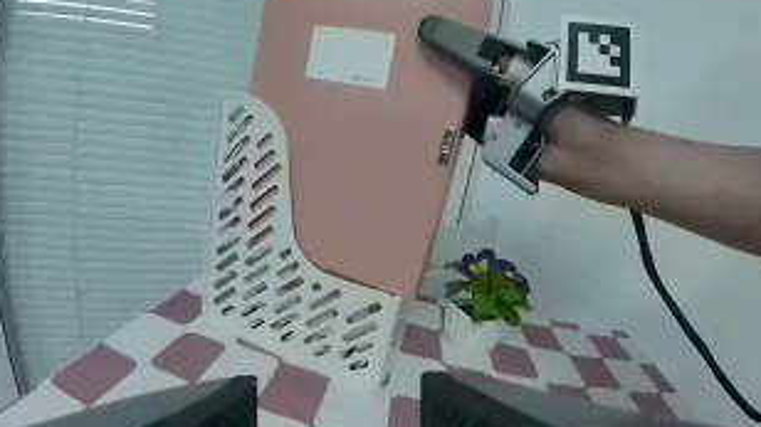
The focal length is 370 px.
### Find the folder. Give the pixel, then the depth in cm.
(371, 149), 36.9 centimetres

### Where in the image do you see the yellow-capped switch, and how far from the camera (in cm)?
Not in the image

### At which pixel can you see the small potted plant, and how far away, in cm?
(490, 290), 45.9 centimetres

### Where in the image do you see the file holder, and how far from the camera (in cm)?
(270, 260), 42.9 centimetres

